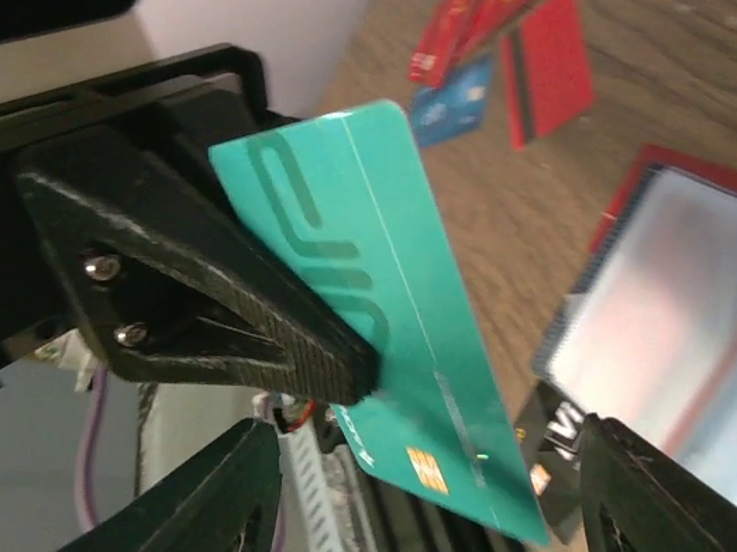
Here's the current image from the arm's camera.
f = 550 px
Of left or right, which half of the picture contains the part of the card holder at (720, 309)? right
Does dragging the card holder at (720, 309) leftward take it away from the middle of the image? no
